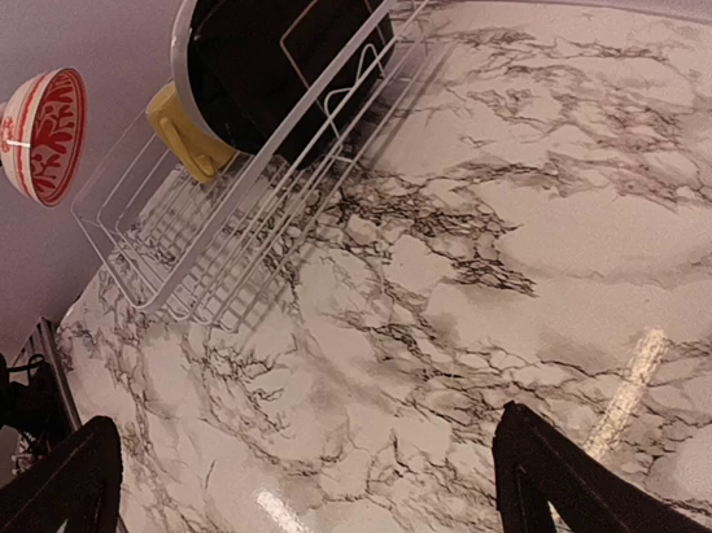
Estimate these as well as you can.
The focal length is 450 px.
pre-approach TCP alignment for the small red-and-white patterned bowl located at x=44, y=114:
left 193 mm / up 29 mm
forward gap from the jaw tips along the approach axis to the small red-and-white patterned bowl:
239 mm
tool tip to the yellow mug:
449 mm
